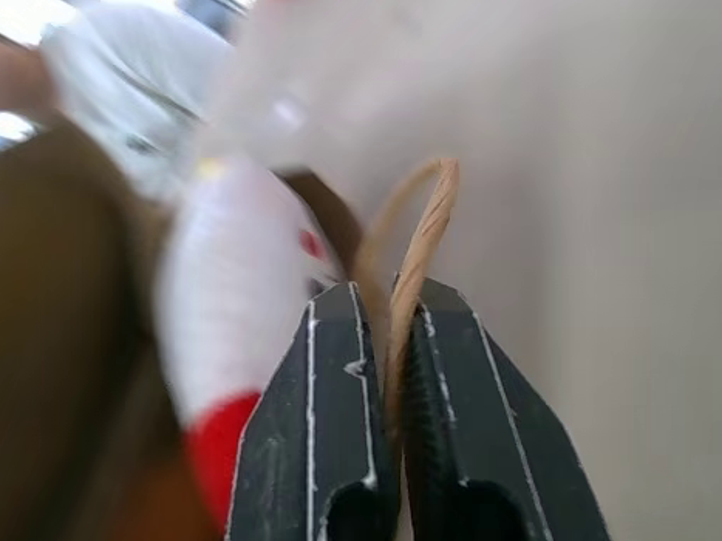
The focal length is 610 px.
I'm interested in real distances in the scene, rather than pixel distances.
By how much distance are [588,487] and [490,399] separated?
12mm

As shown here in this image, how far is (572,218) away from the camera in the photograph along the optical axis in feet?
0.513

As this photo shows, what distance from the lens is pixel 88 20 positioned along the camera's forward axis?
2.941ft

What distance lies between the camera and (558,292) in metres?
0.152

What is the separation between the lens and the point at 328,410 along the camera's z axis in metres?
0.064

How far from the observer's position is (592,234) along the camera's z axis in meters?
0.149

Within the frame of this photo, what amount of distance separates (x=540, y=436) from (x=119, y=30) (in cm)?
100.4

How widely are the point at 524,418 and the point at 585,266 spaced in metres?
0.091

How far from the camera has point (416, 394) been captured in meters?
0.070

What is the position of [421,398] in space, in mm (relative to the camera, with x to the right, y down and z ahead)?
(7, 14, 69)

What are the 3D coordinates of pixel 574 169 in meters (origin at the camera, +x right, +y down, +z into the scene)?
(0.055, -0.027, 0.161)

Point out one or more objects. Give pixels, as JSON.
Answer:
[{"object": "toy", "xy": [235, 311]}]

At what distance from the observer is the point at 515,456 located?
63mm

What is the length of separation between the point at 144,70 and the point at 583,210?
35.64 inches

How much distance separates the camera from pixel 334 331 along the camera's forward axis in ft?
0.242
